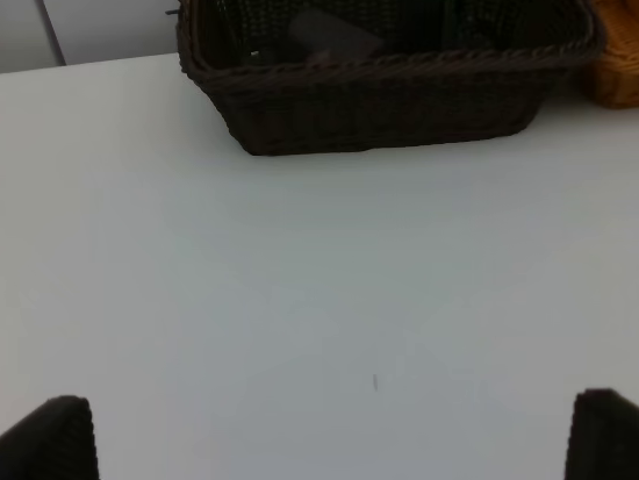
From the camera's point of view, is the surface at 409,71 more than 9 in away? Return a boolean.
true
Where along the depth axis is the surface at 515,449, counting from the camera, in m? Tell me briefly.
In camera coordinates, the surface at 515,449 has a depth of 0.406 m.
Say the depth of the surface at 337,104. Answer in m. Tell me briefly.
Seen from the camera, the surface at 337,104 lies at a depth of 0.517 m.
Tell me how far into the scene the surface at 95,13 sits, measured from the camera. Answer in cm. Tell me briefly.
The surface at 95,13 has a depth from the camera of 71.3 cm.
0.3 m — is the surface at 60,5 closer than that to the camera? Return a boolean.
false
